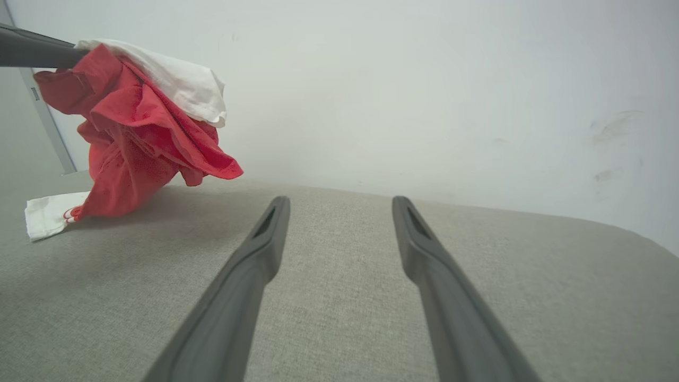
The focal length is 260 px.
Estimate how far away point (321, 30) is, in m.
0.496
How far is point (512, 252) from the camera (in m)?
0.298
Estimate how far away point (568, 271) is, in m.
0.273
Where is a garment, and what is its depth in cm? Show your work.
Position in the image: (149, 144)
Endpoints: (109, 50), (155, 191)
Span in pixels = √((155 − 109)² + (191 − 50)²) = 148 px
Real span ≈ 15.3 cm
Distance from the camera = focal length × real span / span in pixels = 260 × 15.3 / 148 = 26.9 cm
